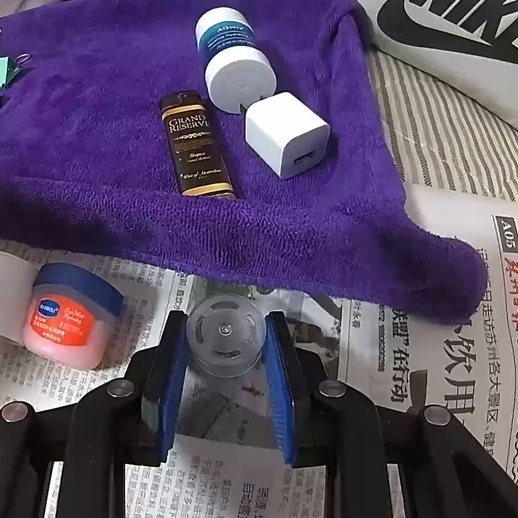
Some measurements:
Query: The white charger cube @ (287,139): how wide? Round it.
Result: 4 centimetres
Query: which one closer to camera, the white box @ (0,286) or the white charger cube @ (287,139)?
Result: the white box
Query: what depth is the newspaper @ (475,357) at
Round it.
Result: 11 centimetres
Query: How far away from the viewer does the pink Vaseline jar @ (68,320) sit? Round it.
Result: 11 centimetres
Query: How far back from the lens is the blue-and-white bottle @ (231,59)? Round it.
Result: 16 centimetres
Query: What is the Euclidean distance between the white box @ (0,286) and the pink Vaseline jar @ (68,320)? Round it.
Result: 3 centimetres
